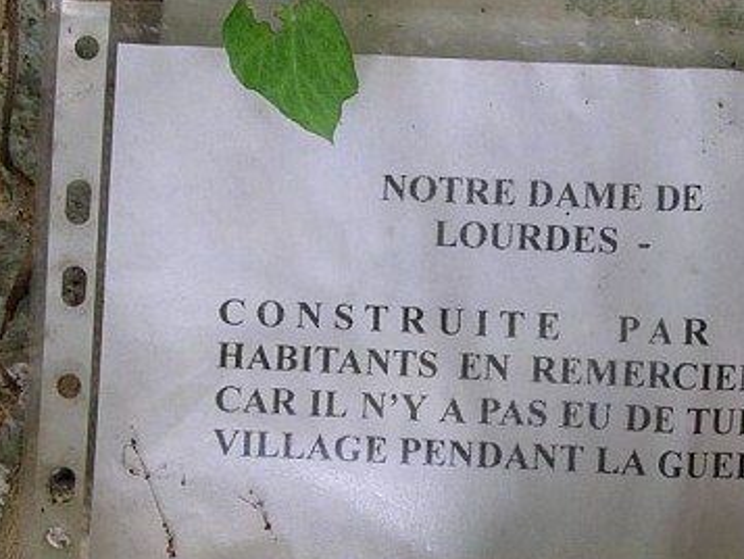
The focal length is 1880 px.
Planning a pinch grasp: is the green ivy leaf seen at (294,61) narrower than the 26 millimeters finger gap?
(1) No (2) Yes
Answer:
(1) No
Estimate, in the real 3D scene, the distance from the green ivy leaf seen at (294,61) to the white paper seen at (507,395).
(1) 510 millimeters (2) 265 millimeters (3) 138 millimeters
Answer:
(3) 138 millimeters
